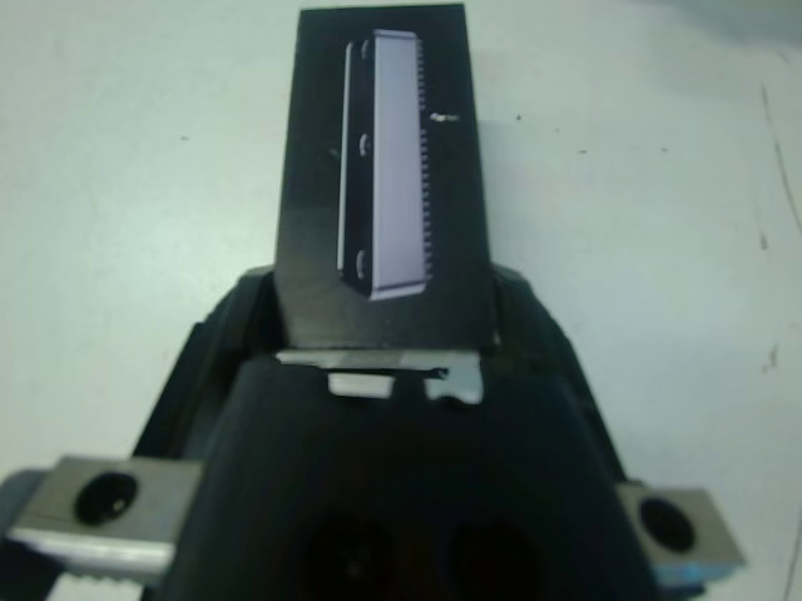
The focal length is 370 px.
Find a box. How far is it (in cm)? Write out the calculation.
Position in the image: (382, 256)
Opposite edges: (284, 182), (480, 176)
Size in the image = √((480 − 284)² + (182 − 176)²) = 196 px
Real size ≈ 5.4 cm
Distance from the camera = focal length × real size ÷ size in the image = 370 × 5.4 ÷ 196 = 10.2 cm
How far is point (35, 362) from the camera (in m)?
0.15
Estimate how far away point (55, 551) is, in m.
0.04
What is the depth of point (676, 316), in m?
0.15
